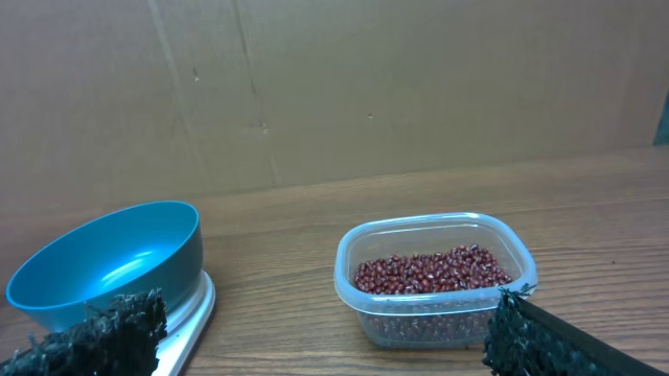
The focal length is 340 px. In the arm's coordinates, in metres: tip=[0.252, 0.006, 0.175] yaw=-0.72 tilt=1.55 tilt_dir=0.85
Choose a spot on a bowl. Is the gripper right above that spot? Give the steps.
Bowl: pixel (131, 254)
Where the gripper would land: below the image
Gap right in the image ≈ -0.262 m
Gap up in the image ≈ 0.255 m
Image right, in the arm's axes = (cos(yaw), sin(yaw)) = (cos(-0.72), sin(-0.72)) = (0.752, -0.659)
Image up, in the arm's axes = (-sin(yaw), cos(yaw)) = (0.659, 0.752)
Move = gap right × image right + gap up × image up = -0.262 × (0.752, -0.659) + 0.255 × (0.659, 0.752) = (-0.029, 0.364) m
Target = tip + move = (0.252, 0.006) + (-0.029, 0.364) = (0.223, 0.370) m
Distance to move = √((-0.029)² + 0.364²) = 0.365 m
Lined up (within 0.02 m)? 0.365 ≥ 0.02, so no
